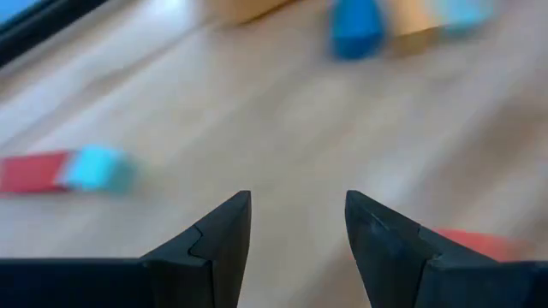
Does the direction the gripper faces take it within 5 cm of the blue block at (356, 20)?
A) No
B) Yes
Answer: A) No
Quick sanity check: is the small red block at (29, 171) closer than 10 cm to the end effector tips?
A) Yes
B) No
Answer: B) No
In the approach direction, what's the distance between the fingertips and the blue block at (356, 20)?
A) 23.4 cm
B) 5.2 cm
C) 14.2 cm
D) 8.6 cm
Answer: C) 14.2 cm
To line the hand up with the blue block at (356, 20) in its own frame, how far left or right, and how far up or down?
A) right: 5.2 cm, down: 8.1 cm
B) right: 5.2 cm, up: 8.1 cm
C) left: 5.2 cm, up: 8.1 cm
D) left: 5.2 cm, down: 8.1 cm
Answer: B) right: 5.2 cm, up: 8.1 cm
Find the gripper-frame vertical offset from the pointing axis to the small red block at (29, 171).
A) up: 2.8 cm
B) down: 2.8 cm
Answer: B) down: 2.8 cm
